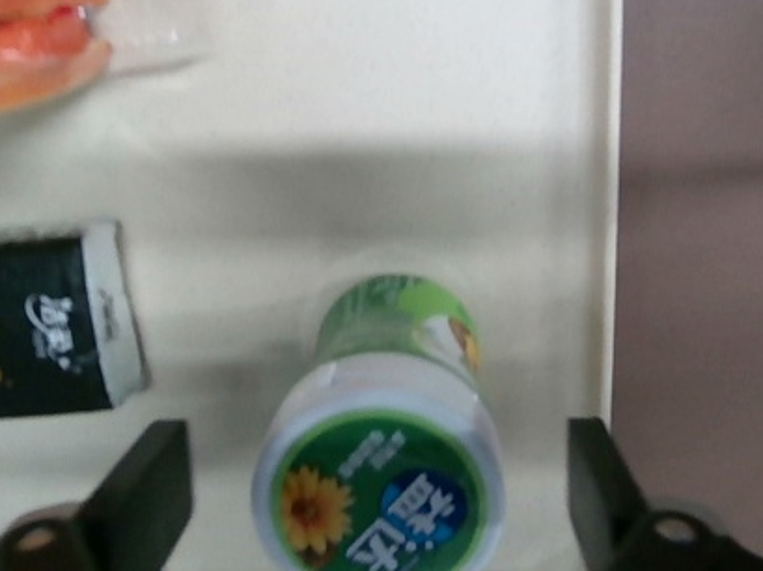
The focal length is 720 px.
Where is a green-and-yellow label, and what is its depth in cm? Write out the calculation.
Position in the image: (377, 493)
Opposite edges: (275, 514), (483, 495)
Size in pixels = √((483 − 275)² + (514 − 495)²) = 209 px
Real size ≈ 4.4 cm
Depth = focal length × real size / size in pixels = 720 × 4.4 / 209 = 15.2 cm
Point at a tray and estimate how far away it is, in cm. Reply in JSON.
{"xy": [403, 99], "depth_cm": 21.7}
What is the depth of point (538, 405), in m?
0.233
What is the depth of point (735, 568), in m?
0.096
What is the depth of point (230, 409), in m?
0.235
